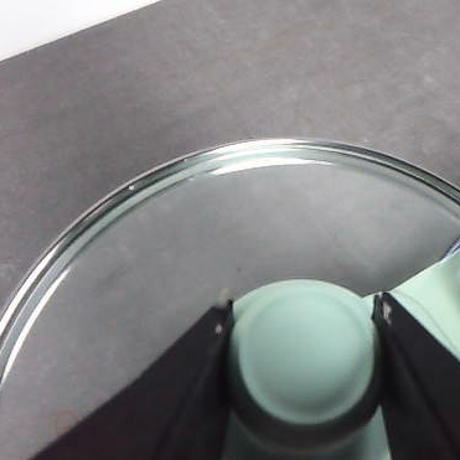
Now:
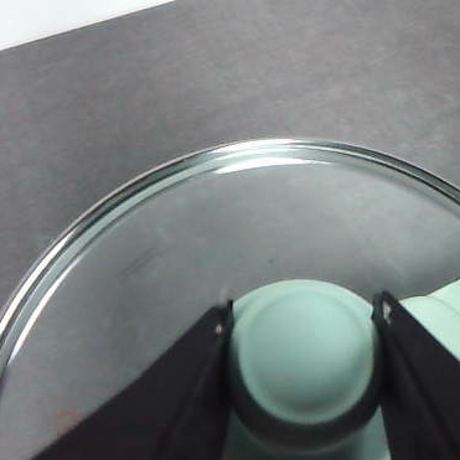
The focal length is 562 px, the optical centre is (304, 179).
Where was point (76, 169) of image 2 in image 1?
[32, 194]
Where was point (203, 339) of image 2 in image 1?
on the gripper
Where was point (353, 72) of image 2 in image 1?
[310, 71]
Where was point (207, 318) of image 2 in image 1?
on the gripper
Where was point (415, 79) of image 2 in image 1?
[372, 73]
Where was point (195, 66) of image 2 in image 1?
[148, 79]
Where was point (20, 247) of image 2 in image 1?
out of view
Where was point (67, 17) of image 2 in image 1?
[14, 41]
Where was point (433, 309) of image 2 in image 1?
hidden
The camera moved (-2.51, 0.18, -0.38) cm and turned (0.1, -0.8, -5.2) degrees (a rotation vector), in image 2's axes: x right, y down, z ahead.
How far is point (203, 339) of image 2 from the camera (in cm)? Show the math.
Match in image 1: it moves with the camera, so can't triangulate
Estimated depth ≈ 10.0 cm
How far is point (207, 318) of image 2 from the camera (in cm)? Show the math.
Match in image 1: it moves with the camera, so can't triangulate
Estimated depth ≈ 10.9 cm
